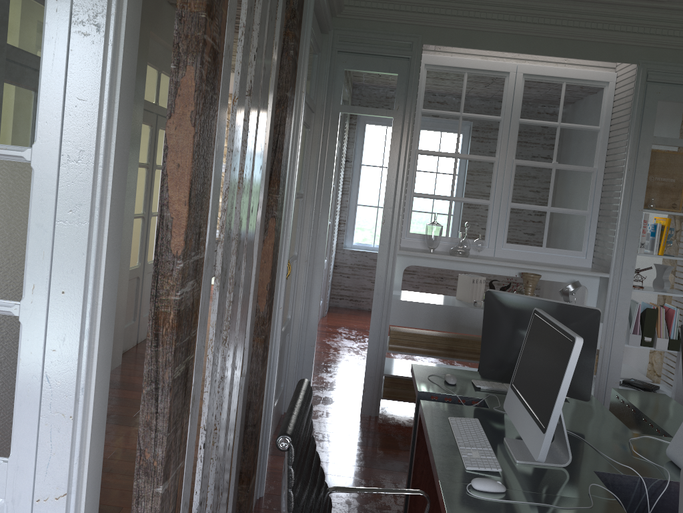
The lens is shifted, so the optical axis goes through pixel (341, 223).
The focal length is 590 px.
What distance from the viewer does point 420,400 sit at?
2.53m

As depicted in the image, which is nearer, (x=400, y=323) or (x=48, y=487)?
(x=48, y=487)

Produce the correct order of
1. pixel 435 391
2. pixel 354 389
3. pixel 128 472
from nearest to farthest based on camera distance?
pixel 435 391
pixel 128 472
pixel 354 389

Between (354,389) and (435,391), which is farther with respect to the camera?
(354,389)

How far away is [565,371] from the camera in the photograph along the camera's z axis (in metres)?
1.84

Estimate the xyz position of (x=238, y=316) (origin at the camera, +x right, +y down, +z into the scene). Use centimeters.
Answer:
(-39, 36, 226)

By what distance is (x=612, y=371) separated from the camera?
415cm

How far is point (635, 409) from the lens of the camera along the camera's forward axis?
276cm

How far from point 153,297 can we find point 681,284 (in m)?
4.36

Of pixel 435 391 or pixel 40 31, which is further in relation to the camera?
pixel 435 391

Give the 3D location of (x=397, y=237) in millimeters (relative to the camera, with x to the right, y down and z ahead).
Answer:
(395, 99, 4183)

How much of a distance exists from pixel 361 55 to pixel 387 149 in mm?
3937

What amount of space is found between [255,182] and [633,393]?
7.12 feet

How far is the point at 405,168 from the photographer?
4.16 metres

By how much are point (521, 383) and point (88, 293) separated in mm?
1537

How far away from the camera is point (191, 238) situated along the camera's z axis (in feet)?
4.50

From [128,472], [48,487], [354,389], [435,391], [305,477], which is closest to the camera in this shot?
[305,477]

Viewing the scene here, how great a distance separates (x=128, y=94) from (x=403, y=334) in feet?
9.88

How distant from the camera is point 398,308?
13.8 ft

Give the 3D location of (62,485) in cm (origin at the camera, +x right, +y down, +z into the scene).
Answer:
(-78, 73, 165)

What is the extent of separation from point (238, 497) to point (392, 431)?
1577mm

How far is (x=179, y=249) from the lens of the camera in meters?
1.33

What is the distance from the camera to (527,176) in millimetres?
4472
